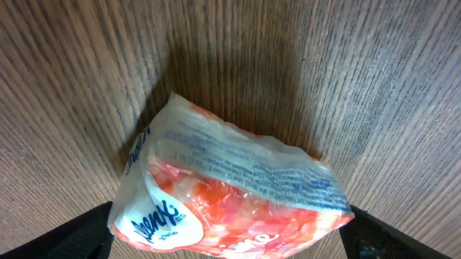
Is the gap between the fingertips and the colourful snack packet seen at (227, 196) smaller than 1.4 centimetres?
No.

